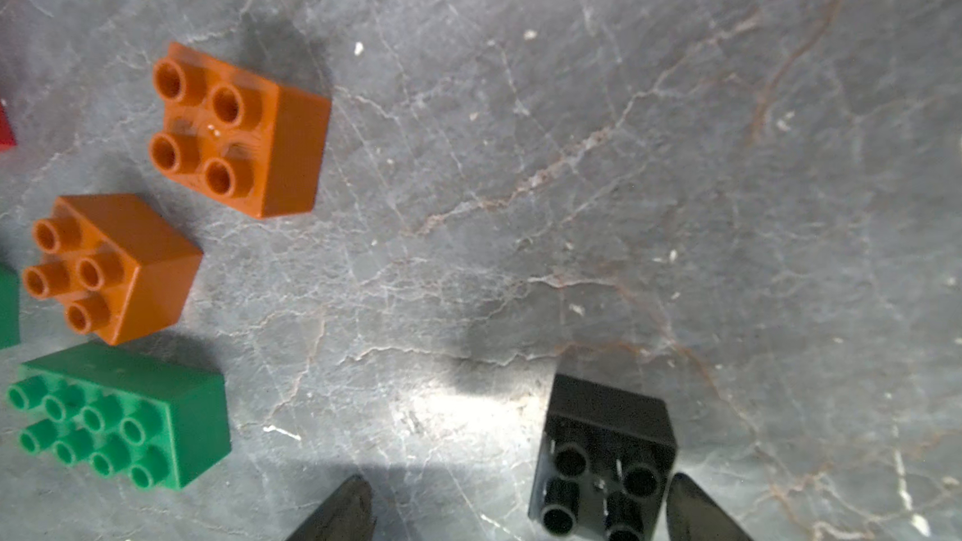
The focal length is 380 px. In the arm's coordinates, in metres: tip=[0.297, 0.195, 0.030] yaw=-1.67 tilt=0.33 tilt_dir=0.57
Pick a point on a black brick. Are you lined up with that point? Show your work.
Black brick: at (603, 467)
Where the gripper would land: (536, 437)
Error right in the image ≈ 0.020 m
Error up in the image ≈ 0.008 m (measured in the arm's xy plane; from this camera angle, the point appears below the landing spot)
Image right, in the arm's axes = (cos(yaw), sin(yaw)) = (cos(-1.67), sin(-1.67)) = (-0.099, -0.995)
Image up, in the arm's axes = (-sin(yaw), cos(yaw)) = (0.995, -0.099)
Move = error right × image right + error up × image up = 0.020 × (-0.099, -0.995) + 0.008 × (0.995, -0.099) = (0.006, -0.021) m
Goal = tip + move = (0.297, 0.195) + (0.006, -0.021) = (0.303, 0.174) m
Distance to move = √(0.006² + (-0.021)²) = 0.022 m
Lined up (within 0.02 m)? 0.022 ≥ 0.02, so no
